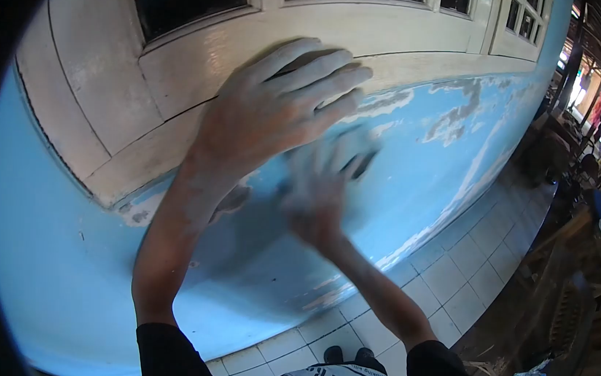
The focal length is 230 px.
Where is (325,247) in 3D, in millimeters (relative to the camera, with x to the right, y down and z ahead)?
(34, 84, 308)

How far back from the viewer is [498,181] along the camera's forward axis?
5.699 ft

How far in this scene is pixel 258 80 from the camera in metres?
0.144

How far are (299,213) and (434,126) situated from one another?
286 millimetres

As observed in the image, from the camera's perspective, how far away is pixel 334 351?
1115 mm

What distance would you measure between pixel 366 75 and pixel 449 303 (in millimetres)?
1663

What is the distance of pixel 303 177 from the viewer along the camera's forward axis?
0.249 m

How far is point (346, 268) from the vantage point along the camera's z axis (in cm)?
31.7

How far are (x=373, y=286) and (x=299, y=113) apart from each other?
290 mm

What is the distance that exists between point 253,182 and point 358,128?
139 mm

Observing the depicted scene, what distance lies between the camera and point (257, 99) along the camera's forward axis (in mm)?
145

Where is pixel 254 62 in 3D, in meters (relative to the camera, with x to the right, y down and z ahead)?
(-0.037, -0.093, 0.146)

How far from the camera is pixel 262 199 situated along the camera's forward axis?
268mm

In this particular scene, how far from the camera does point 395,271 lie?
1.366m

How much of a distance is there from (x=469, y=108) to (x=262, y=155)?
17.62 inches

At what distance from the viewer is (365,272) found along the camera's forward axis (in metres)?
0.316

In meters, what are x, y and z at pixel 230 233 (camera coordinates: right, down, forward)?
(-0.097, 0.061, 0.294)
